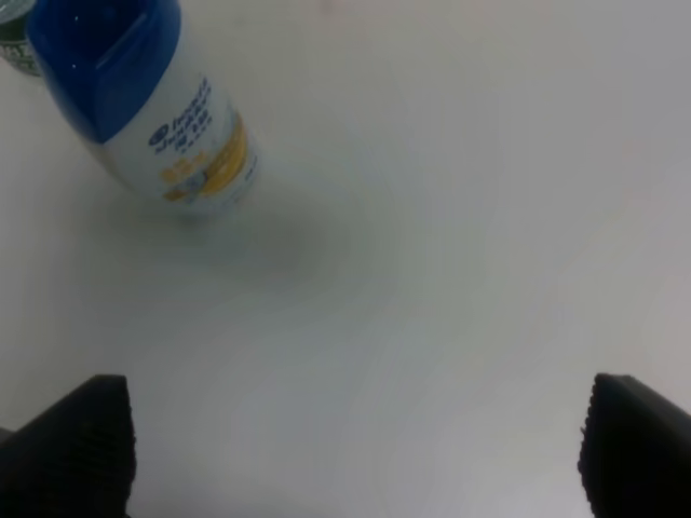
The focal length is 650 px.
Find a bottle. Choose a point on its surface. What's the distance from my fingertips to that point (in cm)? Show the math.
Where the fingertips would meet: at (368, 429), depth: about 12.0 cm
Bottle: at (131, 81), depth: about 19.5 cm
Forward = object depth - fingertip depth = 19.5 - 12.0 = 7.5 cm
Right of the fingertips: about -6.8 cm
Down from the fingertips: about -8.5 cm
Distance = sqrt(forward^2 + right^2 + down^2) = sqrt(7.5^2 + (-6.8)^2 + (-8.5)^2) = 13.2 cm
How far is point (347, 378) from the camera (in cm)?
32.6
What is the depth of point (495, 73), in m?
0.356
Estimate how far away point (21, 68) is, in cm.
33.6
